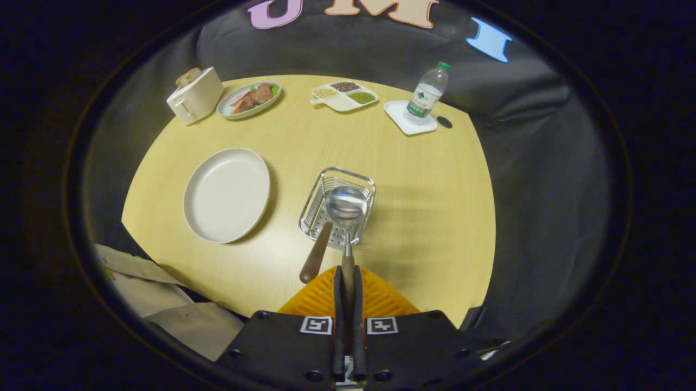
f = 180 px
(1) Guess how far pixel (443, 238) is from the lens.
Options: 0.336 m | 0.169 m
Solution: 0.336 m
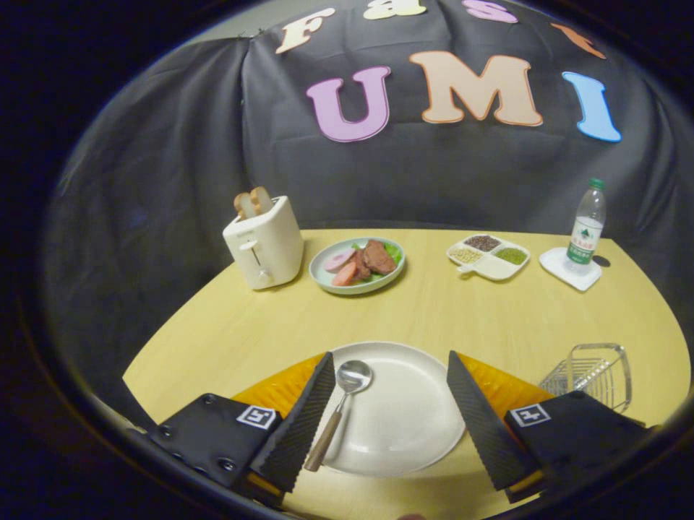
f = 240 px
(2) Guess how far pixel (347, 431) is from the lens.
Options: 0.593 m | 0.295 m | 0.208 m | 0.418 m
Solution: 0.208 m
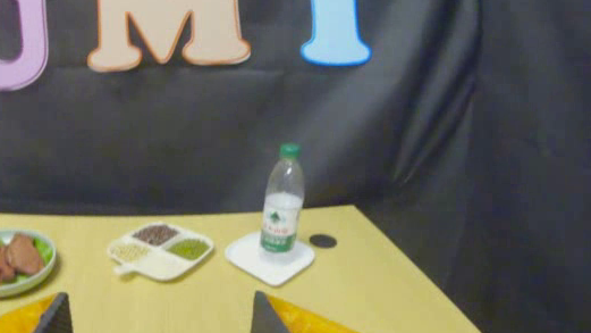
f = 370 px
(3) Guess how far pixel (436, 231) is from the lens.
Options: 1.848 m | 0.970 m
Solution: 0.970 m
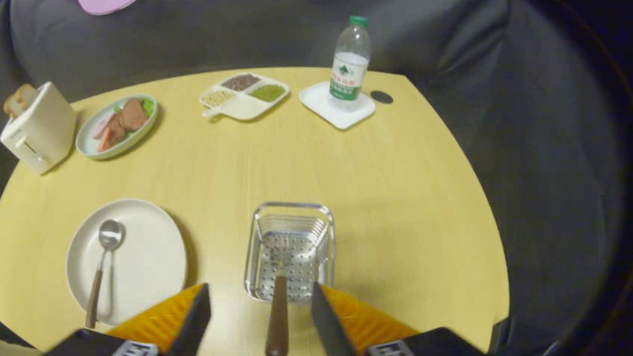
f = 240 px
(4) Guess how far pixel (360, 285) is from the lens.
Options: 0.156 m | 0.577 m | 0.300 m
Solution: 0.300 m
